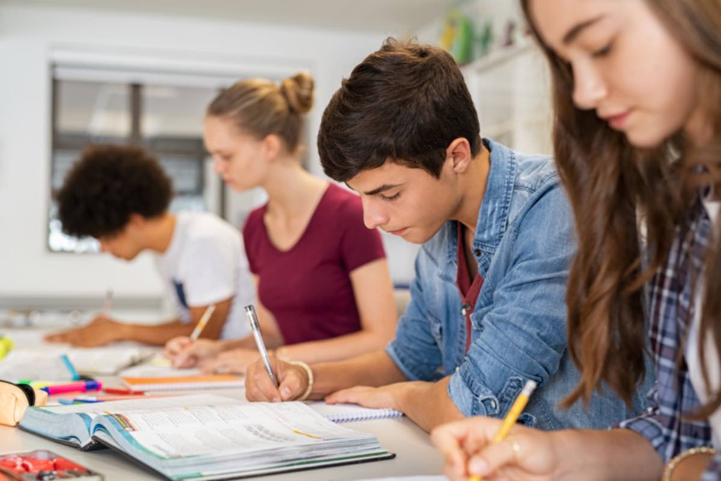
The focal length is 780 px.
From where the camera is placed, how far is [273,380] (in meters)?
1.37

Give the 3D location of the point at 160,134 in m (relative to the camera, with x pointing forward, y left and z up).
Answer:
(5.92, 1.53, 0.81)

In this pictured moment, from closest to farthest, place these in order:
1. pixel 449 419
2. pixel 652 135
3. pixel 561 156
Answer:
pixel 652 135
pixel 561 156
pixel 449 419

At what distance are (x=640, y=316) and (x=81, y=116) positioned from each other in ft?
17.7

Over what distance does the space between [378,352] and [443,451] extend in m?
0.83

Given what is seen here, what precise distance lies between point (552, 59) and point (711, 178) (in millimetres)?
238

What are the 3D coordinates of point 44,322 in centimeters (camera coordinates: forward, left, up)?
(385, 157, -41)

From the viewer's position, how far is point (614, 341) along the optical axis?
879 mm

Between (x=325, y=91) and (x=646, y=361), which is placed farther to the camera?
(x=325, y=91)

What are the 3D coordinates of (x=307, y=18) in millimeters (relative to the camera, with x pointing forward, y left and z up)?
(5359, 364, 1531)

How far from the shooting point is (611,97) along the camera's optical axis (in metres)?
0.74

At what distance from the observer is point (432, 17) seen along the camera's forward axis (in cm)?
529

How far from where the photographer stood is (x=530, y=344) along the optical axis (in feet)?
3.60

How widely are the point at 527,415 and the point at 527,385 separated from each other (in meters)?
0.44

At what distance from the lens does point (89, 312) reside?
445cm

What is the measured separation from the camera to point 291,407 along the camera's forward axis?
118cm

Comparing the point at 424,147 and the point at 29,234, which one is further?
the point at 29,234

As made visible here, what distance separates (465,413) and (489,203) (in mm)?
338

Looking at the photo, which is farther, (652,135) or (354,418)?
(354,418)

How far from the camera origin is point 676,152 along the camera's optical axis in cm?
83

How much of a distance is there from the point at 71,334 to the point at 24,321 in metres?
1.15

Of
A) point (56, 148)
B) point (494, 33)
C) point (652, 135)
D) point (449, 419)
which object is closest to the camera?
point (652, 135)

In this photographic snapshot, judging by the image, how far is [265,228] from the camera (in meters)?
2.22
